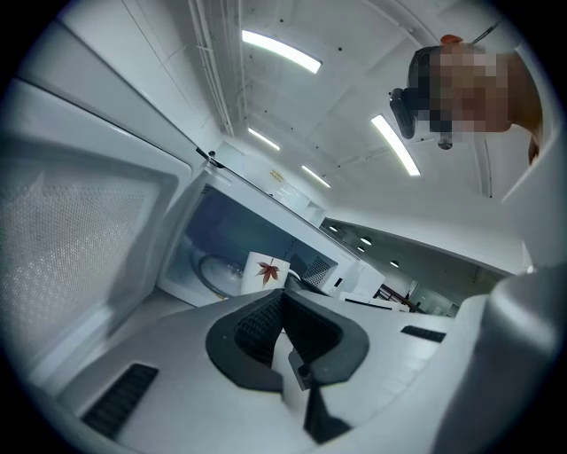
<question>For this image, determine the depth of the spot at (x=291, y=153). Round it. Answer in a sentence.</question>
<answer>The spot at (x=291, y=153) lies at roughly 514 centimeters from the camera.</answer>
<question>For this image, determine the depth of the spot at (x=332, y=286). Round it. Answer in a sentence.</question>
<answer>The spot at (x=332, y=286) lies at roughly 26 centimeters from the camera.</answer>
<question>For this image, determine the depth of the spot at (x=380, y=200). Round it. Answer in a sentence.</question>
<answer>The spot at (x=380, y=200) lies at roughly 335 centimeters from the camera.</answer>
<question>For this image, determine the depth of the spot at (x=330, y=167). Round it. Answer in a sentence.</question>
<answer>The spot at (x=330, y=167) lies at roughly 457 centimeters from the camera.</answer>
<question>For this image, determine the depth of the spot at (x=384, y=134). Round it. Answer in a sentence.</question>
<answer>The spot at (x=384, y=134) lies at roughly 139 centimeters from the camera.</answer>
